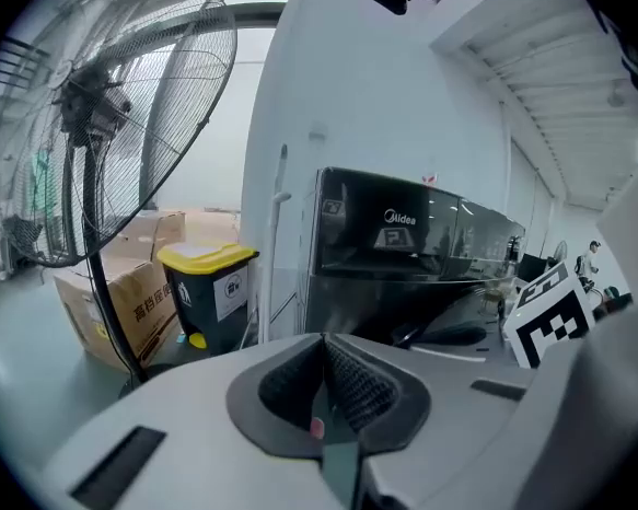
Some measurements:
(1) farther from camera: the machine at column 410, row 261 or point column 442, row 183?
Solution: point column 442, row 183
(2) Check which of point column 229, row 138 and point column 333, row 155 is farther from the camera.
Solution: point column 229, row 138
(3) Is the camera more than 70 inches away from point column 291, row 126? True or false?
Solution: False.
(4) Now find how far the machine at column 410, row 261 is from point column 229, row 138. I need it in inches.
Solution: 56.5
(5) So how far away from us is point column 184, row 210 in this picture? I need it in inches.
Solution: 43.5
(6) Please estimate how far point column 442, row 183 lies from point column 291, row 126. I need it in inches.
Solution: 41.3
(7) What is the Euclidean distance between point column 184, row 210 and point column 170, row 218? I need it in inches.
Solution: 15.8
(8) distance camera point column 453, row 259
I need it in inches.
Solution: 8.8
